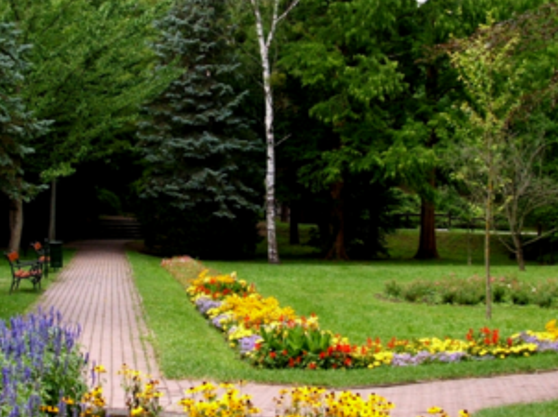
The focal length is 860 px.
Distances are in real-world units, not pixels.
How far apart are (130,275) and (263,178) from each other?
945 cm

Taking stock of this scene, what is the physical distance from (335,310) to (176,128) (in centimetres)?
1463

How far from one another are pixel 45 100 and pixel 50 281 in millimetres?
5088

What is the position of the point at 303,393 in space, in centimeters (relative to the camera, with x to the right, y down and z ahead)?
(17, 130, 605)

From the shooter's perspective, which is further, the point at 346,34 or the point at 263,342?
the point at 346,34

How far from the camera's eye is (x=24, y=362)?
220 inches

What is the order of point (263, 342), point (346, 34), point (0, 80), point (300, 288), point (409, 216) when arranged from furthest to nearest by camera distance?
point (409, 216)
point (346, 34)
point (300, 288)
point (0, 80)
point (263, 342)

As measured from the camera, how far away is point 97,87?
24865 mm

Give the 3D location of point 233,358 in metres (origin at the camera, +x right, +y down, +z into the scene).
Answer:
(-0.55, 1.80, 10.28)

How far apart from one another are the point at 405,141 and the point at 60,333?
71.1 feet

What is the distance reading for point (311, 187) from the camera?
101ft

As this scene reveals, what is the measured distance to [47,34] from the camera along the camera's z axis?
22.5 m

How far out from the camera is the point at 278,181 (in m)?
32.1

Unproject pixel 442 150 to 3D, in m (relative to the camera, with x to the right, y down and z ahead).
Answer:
(5.09, -1.83, 27.51)

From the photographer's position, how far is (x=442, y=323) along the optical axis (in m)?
13.7

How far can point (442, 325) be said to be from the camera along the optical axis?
13.4 meters

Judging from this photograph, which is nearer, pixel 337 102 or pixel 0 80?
pixel 0 80

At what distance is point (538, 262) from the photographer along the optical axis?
33.1 m

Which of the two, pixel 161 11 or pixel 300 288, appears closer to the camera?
pixel 300 288

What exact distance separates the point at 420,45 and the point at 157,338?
18.8 metres

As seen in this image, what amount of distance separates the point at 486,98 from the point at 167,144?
1563 centimetres

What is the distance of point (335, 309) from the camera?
15.5m

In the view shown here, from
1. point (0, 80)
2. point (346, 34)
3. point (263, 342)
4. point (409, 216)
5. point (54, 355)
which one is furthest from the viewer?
point (409, 216)
